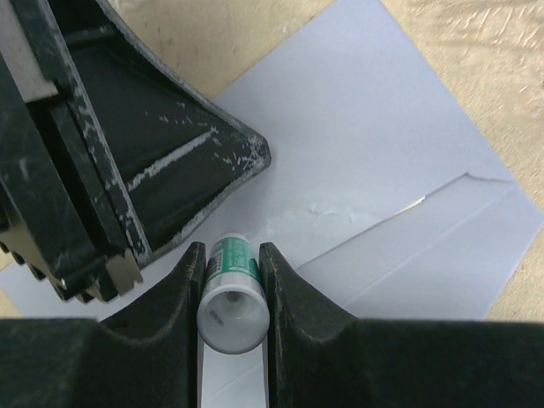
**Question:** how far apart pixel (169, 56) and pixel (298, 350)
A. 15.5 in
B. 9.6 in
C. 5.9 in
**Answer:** C

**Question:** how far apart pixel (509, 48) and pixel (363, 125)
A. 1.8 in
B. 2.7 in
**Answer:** B

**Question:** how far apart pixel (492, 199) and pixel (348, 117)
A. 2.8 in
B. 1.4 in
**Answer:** A

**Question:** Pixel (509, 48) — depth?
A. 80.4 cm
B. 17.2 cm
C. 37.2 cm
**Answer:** B

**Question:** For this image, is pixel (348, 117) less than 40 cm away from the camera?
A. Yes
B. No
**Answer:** A

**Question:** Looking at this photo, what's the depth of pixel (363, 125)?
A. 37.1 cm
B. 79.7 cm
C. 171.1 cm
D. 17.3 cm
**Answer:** D

